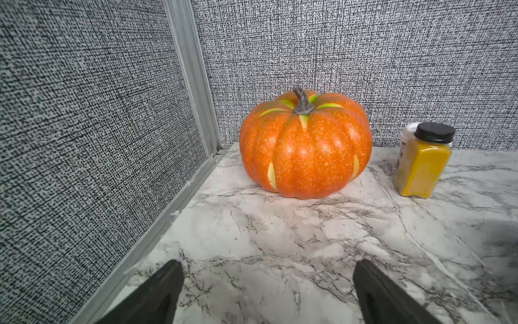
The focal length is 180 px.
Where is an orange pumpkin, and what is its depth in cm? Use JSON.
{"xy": [306, 149], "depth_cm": 23.5}
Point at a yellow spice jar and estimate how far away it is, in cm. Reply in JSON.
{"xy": [423, 162], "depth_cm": 25.7}
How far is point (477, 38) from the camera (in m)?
0.33
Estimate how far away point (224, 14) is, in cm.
38.0
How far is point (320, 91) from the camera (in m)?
0.42
